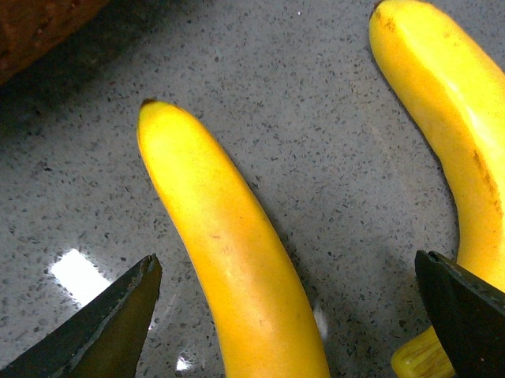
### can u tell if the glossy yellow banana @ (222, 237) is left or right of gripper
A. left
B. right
A. left

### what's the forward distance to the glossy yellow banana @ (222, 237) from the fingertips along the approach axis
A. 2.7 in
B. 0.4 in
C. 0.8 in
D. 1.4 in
B. 0.4 in

